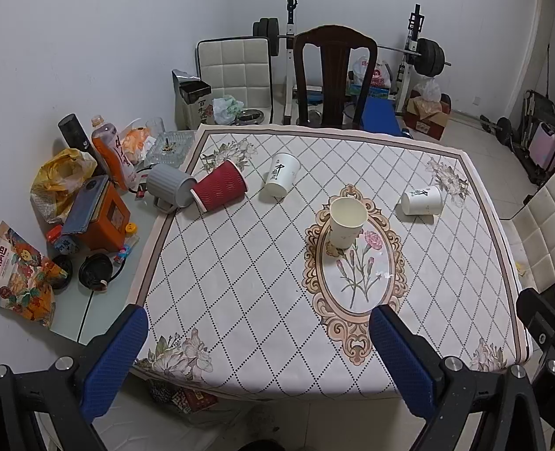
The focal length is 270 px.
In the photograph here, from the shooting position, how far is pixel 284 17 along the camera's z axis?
1.76m

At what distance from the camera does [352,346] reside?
42.8 centimetres

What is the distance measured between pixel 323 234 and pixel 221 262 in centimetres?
22.1

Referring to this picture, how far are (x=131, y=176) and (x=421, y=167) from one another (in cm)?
82.1

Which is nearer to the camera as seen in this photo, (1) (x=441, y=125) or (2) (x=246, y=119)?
(2) (x=246, y=119)

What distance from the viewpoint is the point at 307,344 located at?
43.2 centimetres

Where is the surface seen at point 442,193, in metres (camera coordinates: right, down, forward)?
(0.460, -0.088, 0.642)

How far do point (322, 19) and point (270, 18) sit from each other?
488 millimetres

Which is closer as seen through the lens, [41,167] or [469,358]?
[469,358]

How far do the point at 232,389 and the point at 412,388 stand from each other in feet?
1.35

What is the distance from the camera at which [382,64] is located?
1887mm

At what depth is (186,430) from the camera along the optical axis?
503 millimetres

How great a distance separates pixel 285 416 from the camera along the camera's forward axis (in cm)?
88.7

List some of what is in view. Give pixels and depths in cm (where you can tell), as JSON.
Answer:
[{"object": "patterned table", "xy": [246, 280], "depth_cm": 50.6}, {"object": "glass ashtray", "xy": [167, 147]}, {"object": "red ribbed cup", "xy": [220, 189], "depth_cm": 56.8}, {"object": "dark wooden chair", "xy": [335, 74], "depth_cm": 118.0}, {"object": "snack bag", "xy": [15, 276]}, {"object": "cream paper cup", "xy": [347, 221], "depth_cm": 48.8}]

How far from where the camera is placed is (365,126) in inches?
65.86

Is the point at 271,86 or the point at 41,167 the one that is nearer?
the point at 41,167

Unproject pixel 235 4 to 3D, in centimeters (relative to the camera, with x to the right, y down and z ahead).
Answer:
(-30.3, -184.1, 166.2)

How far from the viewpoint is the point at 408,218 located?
0.59m
